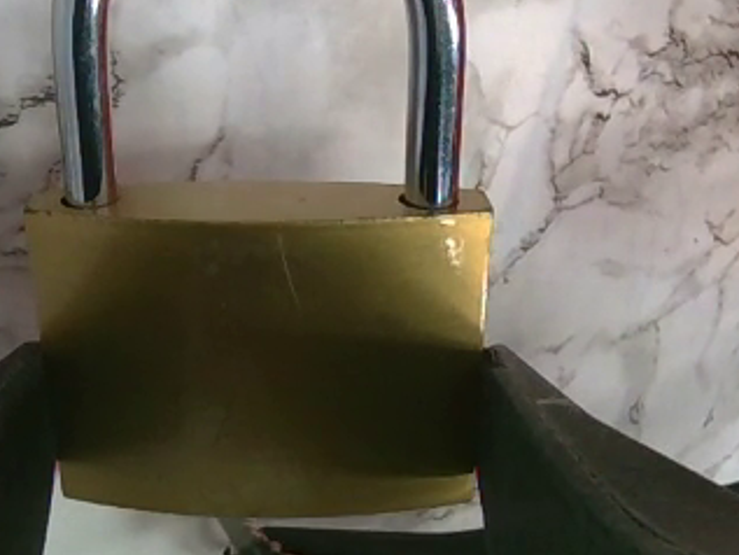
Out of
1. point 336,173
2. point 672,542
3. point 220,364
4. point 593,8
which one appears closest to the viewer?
point 672,542

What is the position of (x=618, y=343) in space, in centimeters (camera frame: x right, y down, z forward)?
(8.2, 2.2, 30.8)

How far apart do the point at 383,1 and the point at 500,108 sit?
0.050 metres

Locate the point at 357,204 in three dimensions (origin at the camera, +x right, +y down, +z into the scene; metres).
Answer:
(-0.002, -0.011, 0.130)

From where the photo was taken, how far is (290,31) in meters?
0.167

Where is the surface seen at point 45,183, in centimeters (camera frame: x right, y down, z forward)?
(-5.3, -1.5, 14.5)

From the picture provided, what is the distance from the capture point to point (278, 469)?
0.139m

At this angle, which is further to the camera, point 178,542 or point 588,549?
point 178,542

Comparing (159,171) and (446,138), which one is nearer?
(446,138)

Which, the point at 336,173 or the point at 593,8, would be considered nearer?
the point at 336,173

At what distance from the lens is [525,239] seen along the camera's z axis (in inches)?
9.70

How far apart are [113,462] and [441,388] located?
5.1 centimetres

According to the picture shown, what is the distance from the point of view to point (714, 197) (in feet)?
1.026

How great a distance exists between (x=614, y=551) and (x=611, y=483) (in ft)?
0.036

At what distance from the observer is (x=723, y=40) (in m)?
0.277

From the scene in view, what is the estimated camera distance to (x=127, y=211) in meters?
0.125

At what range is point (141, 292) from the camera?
127 mm

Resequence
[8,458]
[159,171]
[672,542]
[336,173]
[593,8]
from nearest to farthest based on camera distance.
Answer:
[672,542], [8,458], [159,171], [336,173], [593,8]

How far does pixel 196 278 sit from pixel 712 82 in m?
0.211

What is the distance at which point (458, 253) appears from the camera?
12.9cm

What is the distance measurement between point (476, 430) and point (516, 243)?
4.39 inches

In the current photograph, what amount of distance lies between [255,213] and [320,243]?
10mm

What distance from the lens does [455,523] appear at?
27.9cm
